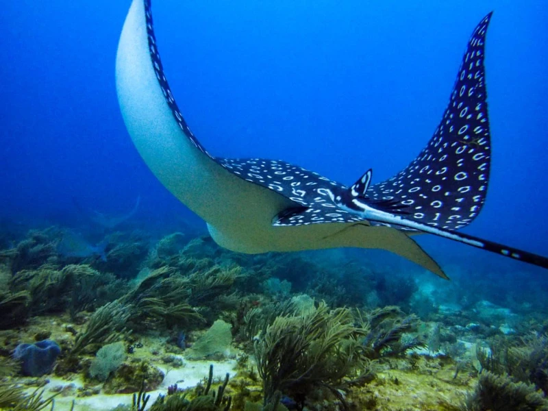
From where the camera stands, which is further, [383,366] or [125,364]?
[383,366]

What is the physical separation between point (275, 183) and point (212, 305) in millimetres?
2257

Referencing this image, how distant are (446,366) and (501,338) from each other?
197 centimetres

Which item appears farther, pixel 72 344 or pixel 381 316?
pixel 381 316

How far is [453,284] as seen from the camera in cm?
1503

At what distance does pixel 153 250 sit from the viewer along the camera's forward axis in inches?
328

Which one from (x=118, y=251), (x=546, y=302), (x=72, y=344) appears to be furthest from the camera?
(x=546, y=302)

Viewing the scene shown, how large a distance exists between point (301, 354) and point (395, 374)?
51.1 inches

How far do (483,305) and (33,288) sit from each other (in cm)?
1505

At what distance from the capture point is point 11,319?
3.24 meters

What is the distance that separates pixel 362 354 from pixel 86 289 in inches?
153

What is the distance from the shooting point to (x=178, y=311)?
145 inches

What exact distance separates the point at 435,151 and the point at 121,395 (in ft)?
14.9

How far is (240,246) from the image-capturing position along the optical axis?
4023 millimetres

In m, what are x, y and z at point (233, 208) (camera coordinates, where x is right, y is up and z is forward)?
(-0.43, -0.03, 2.91)

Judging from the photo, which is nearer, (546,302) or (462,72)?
(462,72)

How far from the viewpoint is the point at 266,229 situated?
3078 millimetres

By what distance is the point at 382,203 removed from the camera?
109 inches

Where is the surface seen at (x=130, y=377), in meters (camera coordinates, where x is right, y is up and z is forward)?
(-1.24, -1.48, 2.40)

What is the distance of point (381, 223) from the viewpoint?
96.0 inches

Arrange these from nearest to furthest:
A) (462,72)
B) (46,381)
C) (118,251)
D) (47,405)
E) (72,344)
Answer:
(47,405) < (46,381) < (72,344) < (462,72) < (118,251)

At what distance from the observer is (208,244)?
10.6 m

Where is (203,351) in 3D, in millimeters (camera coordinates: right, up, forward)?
(-778, -1604, 3049)
